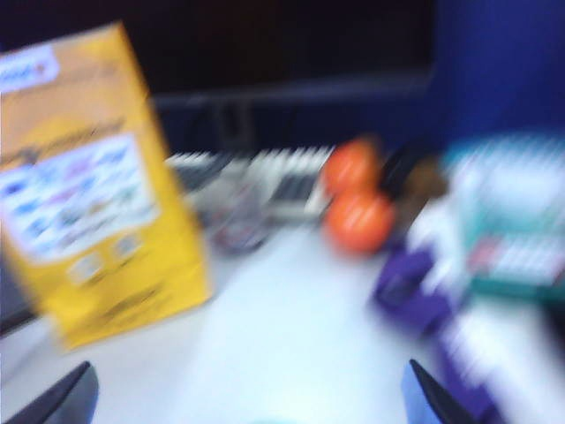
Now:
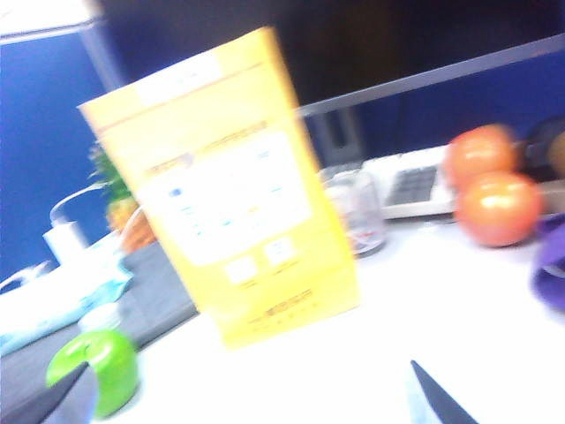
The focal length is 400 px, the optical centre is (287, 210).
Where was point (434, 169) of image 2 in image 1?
[317, 173]
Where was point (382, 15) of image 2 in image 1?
[284, 23]
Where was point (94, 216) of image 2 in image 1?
out of view
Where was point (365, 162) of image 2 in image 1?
[257, 155]
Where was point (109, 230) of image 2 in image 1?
out of view
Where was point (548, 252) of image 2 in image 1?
[387, 271]
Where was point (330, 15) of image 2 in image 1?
[234, 9]
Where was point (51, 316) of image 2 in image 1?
out of view
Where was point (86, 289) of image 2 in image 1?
out of view
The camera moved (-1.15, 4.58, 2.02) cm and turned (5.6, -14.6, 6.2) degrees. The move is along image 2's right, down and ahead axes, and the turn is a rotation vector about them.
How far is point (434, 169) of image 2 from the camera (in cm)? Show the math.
In image 1: (317, 173)
Lens distortion: small
With the camera's turn undone = (317, 173) rotated by (-5.6, 14.6, -6.2) degrees = (421, 203)
Disparity in y = 203 - 169 = 34 px
Pixels from centre = 203 - 210 = -7 px
Depth = (focal length * move down - pixels from centre * move ahead) / disparity = (400 * 4.58 - (-7) * 2.02) / 34 = (1832 - (-14.14)) / 34 = 1846.14 / 34 = 54.3 cm
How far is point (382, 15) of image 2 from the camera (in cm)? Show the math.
In image 1: (284, 23)
Lens distortion: small
With the camera's turn undone = (284, 23) rotated by (-5.6, 14.6, -6.2) degrees = (368, 61)
Disparity in y = 61 - 15 = 46 px
Pixels from centre = 61 - 210 = -149 px
Depth = (focal length * move down - pixels from centre * move ahead) / disparity = (400 * 4.58 - (-149) * 2.02) / 46 = (1832 - (-300.98)) / 46 = 2132.98 / 46 = 46.4 cm
